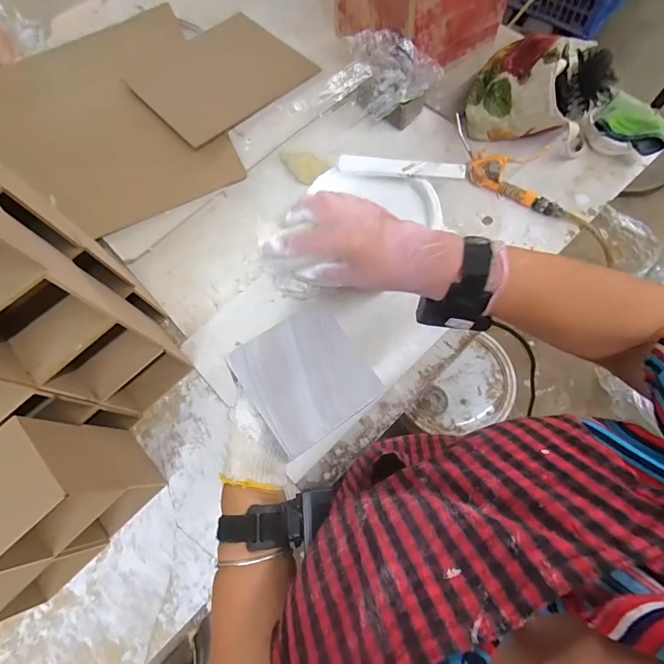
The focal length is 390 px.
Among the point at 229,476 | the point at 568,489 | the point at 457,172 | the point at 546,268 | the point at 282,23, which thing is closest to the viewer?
the point at 568,489

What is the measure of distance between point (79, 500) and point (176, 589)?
0.646 ft

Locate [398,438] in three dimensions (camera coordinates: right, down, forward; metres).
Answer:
(0.081, 0.130, 0.474)

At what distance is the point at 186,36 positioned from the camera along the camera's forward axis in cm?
93.0

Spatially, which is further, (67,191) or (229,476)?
(67,191)

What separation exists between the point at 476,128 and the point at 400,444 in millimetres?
613

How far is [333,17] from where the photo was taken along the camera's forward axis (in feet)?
2.904

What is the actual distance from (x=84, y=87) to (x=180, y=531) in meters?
0.941

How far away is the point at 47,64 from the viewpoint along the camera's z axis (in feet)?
2.866

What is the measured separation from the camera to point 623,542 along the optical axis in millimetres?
182

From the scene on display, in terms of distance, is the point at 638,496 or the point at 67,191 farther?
the point at 67,191

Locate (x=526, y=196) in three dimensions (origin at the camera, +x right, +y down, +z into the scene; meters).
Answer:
(0.343, -0.238, 0.688)

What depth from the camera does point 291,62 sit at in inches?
35.14

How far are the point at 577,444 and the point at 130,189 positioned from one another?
897mm

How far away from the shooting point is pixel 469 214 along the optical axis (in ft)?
2.317

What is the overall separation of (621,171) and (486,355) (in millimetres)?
481

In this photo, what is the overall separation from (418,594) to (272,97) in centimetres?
93.6

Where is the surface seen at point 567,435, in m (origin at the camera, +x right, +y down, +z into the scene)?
(0.156, 0.068, 0.259)

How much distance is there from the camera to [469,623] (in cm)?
18.8

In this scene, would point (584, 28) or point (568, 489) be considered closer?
point (568, 489)

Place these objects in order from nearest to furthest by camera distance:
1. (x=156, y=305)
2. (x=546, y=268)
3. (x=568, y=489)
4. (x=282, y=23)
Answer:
(x=568, y=489), (x=546, y=268), (x=156, y=305), (x=282, y=23)

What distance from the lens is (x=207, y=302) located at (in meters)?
0.700

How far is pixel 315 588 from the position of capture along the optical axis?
25.8 cm
